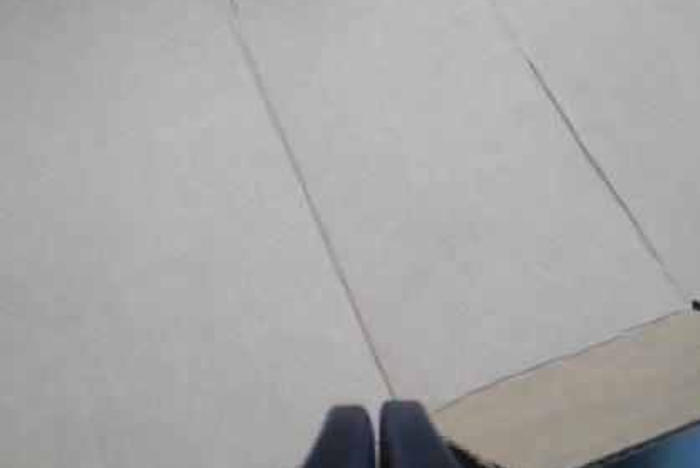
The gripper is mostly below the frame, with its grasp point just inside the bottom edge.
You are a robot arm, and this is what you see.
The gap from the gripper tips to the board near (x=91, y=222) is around eight inches.
